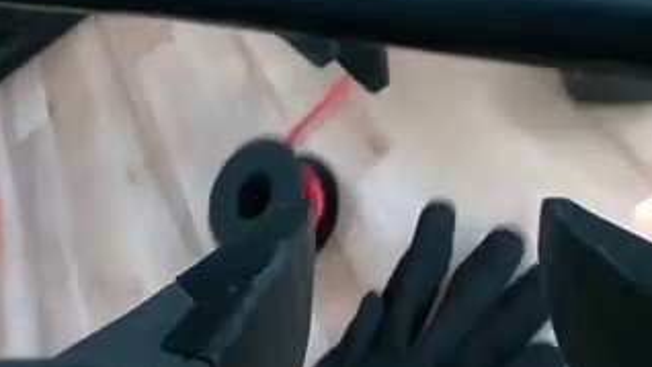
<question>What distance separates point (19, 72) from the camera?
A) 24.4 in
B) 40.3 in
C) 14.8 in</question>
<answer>A</answer>
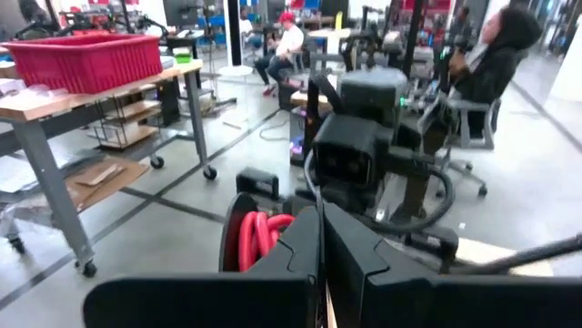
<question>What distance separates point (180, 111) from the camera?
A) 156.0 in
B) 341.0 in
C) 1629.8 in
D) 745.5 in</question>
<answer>A</answer>
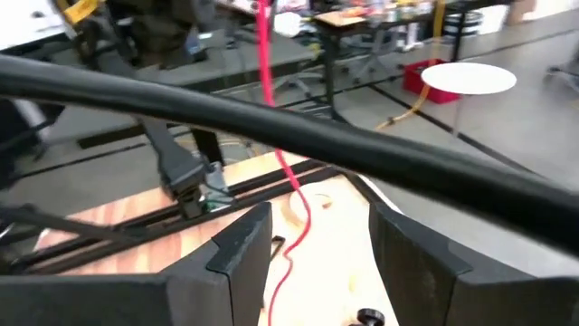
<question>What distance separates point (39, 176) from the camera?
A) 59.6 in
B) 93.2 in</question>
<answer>B</answer>
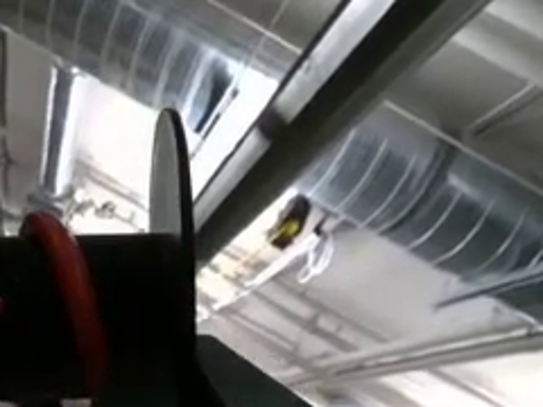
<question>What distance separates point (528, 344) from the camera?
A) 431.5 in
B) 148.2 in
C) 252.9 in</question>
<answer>B</answer>
